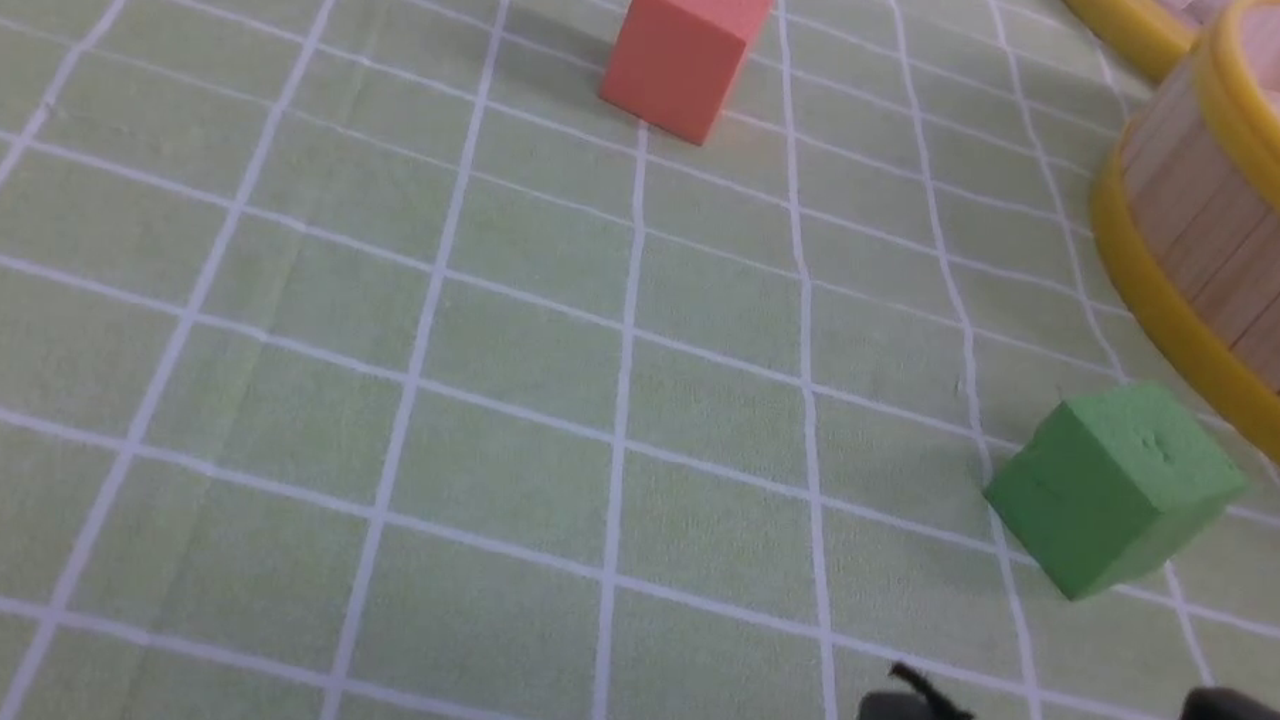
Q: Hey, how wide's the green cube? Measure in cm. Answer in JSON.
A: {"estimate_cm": 5}
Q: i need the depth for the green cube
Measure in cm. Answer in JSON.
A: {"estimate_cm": 28}
